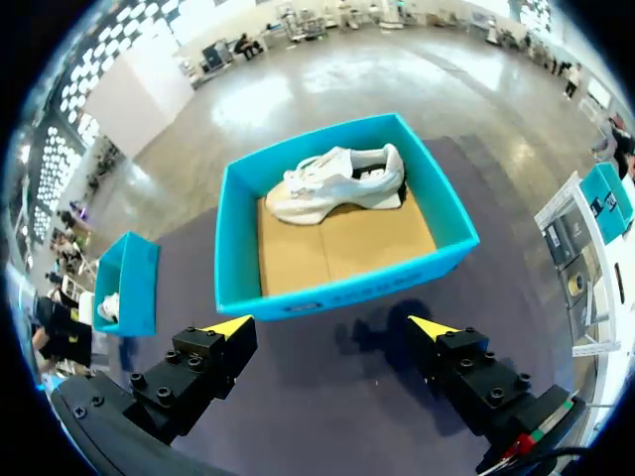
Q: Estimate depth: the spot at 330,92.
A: 2.14 m
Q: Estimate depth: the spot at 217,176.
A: 1.89 m
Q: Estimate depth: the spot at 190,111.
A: 3.36 m
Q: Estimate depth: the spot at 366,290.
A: 0.28 m
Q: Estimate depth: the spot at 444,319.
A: 0.31 m
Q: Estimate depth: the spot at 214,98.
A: 3.23 m
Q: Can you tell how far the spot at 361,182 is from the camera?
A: 0.34 m
